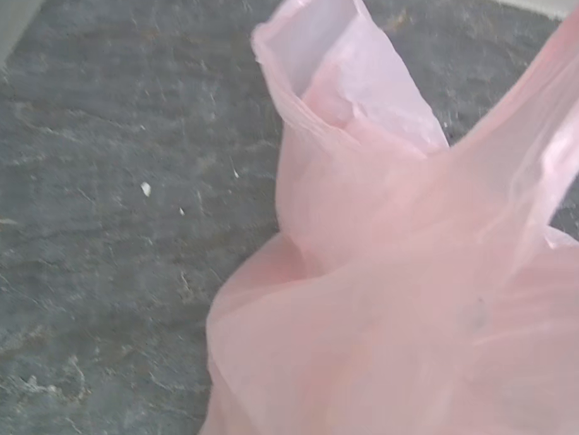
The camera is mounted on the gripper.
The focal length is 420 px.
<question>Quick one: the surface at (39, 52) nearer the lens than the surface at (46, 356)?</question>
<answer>no</answer>
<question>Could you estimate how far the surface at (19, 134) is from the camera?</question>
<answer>373 mm</answer>
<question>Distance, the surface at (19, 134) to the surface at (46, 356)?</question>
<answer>175 mm</answer>
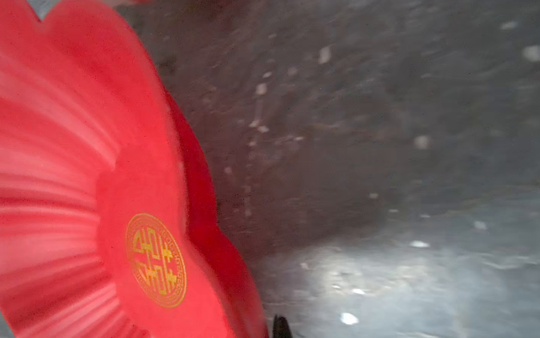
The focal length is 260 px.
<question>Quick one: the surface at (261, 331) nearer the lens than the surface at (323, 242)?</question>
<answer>yes</answer>
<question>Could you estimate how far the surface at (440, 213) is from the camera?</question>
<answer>123 mm</answer>
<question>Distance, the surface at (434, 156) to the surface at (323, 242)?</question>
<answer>69 mm</answer>
